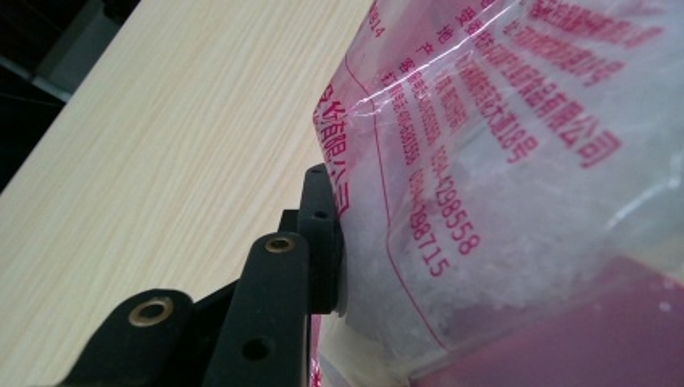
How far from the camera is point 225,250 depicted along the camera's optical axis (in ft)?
0.648

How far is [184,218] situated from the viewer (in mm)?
223

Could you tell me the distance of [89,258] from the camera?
25.3 centimetres

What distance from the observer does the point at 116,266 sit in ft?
0.772

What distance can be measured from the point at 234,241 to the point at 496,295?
16.4 cm

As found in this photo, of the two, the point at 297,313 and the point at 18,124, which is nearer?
the point at 297,313

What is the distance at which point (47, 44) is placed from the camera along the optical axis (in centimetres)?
132.1

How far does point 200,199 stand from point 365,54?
15.2 centimetres

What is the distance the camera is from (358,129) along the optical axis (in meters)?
0.104

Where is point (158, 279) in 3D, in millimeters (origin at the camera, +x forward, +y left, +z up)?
(213, 112, -52)

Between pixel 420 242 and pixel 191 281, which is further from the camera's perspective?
pixel 191 281

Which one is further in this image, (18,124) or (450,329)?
(18,124)

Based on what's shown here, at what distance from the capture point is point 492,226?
0.201 ft

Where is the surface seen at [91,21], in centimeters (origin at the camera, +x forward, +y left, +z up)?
(126.4, 91.4, 62.7)

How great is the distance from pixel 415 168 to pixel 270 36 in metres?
0.222

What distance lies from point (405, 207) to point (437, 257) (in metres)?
0.015

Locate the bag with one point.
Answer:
(499, 162)

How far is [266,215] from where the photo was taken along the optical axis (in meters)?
0.194
